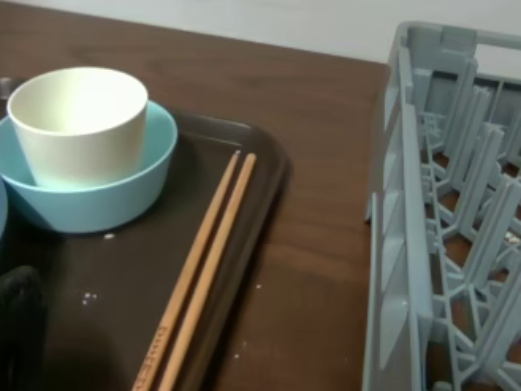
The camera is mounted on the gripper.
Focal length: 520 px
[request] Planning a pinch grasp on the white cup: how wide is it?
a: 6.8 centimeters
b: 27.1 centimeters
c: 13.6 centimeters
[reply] a
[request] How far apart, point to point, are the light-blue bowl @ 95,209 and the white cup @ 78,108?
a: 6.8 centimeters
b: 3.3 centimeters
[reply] a
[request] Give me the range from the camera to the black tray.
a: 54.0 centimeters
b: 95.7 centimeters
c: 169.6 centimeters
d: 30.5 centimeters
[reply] d
